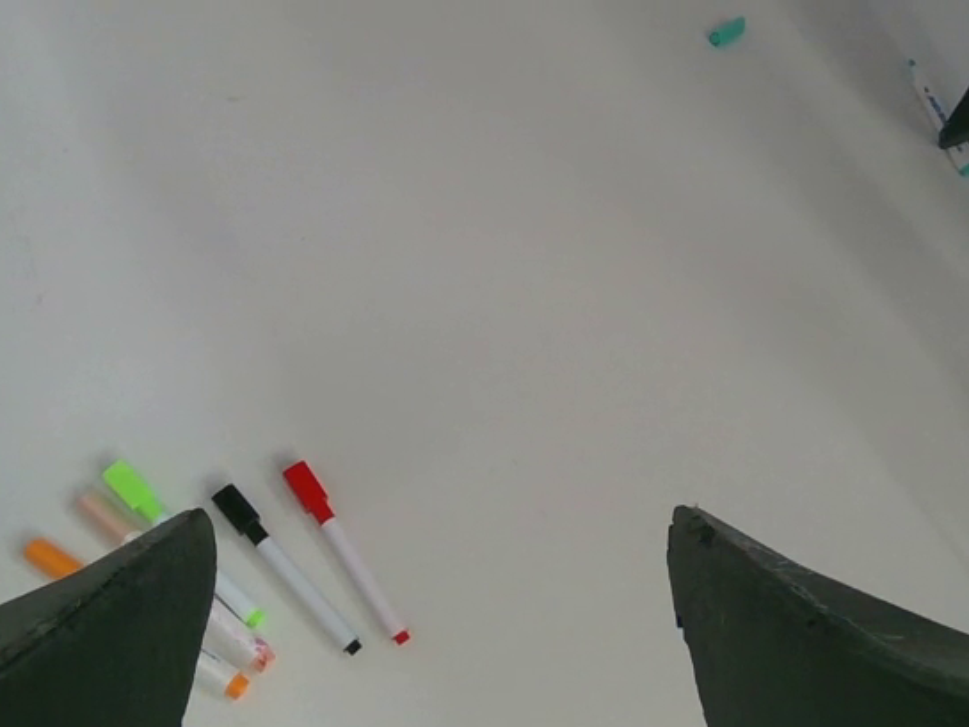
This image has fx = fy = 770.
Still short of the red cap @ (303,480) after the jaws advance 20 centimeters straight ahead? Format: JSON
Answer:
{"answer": false}
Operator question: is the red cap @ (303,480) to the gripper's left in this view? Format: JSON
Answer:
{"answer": true}
